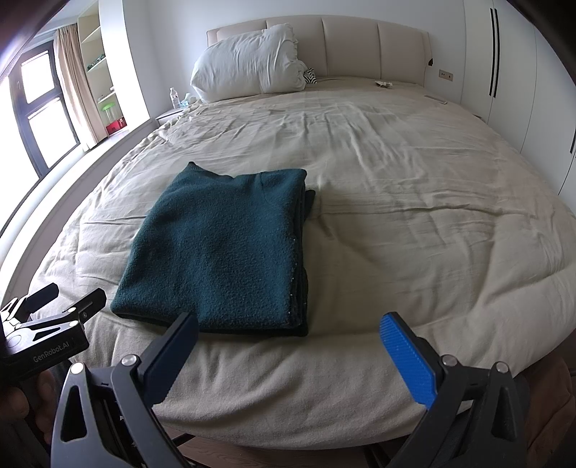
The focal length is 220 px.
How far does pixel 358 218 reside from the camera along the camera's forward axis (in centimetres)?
29.1

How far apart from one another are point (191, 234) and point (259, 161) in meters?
0.240

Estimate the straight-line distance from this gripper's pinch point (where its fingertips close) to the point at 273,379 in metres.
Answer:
0.089

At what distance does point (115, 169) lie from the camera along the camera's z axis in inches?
22.31

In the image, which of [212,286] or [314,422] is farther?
[212,286]

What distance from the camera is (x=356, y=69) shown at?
1389mm

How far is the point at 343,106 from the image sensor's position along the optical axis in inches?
28.47

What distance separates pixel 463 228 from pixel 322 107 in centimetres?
71.5

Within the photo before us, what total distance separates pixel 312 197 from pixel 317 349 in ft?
0.722

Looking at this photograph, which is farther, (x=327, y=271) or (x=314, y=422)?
(x=327, y=271)

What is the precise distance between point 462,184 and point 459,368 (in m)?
0.420

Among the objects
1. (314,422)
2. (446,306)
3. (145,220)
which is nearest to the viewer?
(314,422)

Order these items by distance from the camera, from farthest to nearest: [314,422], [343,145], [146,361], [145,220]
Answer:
[343,145] > [145,220] > [314,422] > [146,361]

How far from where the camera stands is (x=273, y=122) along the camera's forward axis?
2.017 feet

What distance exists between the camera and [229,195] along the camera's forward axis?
12.45 inches

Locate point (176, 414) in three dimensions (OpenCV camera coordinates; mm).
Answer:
(-107, 156, 145)

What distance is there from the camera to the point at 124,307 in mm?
199

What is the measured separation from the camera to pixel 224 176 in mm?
364

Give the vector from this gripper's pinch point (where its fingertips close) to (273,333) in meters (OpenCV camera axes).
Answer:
(-0.017, 0.043, 0.070)

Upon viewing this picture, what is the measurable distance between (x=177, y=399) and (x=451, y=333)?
28.1 centimetres

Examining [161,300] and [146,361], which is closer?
[146,361]

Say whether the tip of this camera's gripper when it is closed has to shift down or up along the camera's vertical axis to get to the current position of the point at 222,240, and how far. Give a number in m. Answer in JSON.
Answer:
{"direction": "up", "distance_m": 0.047}

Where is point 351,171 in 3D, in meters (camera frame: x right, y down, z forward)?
(0.110, -0.141, 0.372)

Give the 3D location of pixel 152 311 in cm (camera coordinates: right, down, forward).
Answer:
(-14.8, 6.6, 19.7)

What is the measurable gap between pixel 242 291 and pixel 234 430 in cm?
13.4

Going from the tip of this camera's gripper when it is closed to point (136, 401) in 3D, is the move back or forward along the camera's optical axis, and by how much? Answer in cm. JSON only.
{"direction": "back", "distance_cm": 8.6}

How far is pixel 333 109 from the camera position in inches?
27.30
